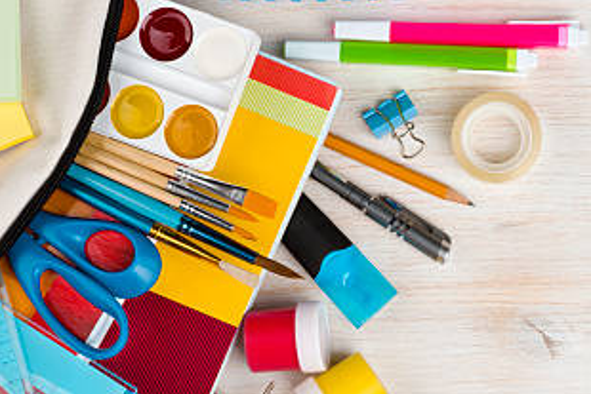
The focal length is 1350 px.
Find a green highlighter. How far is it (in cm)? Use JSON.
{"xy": [416, 56], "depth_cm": 66.7}
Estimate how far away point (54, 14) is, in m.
0.610
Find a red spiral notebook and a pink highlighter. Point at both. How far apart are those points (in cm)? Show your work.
Red spiral notebook: pixel (193, 284), depth ≈ 66.1 cm
Pink highlighter: pixel (466, 33), depth ≈ 66.9 cm
Gap in the image plane ≈ 18.3 cm
Depth gap = 66.9 - 66.1 = 0.8 cm
Straight-line distance = sqrt(gap in the image plane^2 + depth gap^2) = sqrt(18.3^2 + 0.8^2) = 18.3 cm
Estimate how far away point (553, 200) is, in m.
0.675
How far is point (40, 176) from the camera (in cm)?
60.4
